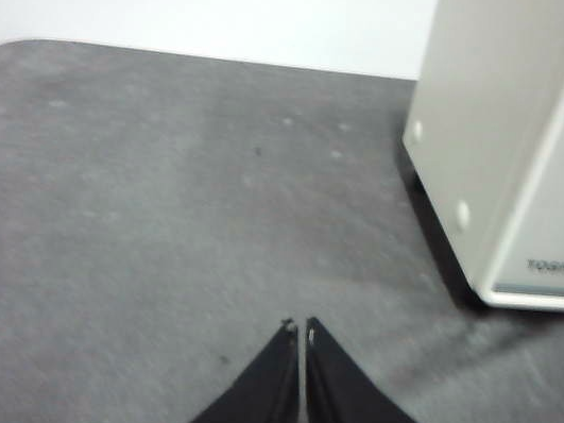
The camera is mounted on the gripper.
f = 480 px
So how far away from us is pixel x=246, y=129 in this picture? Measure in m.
The camera is 0.506m from pixel x=246, y=129.

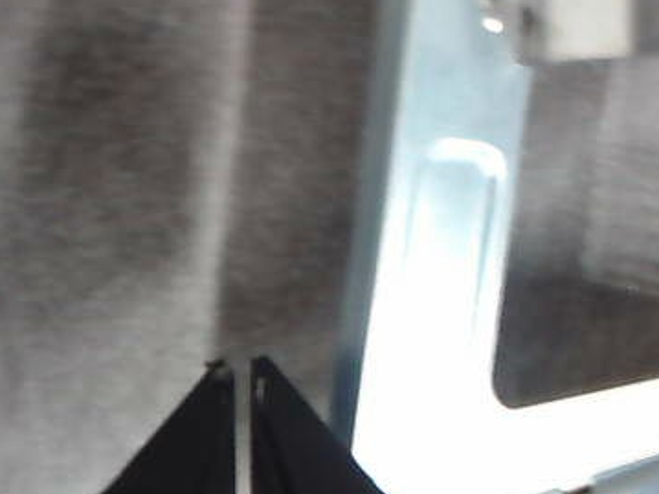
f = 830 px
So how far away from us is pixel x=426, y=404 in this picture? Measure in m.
The camera is 0.135m from pixel x=426, y=404.

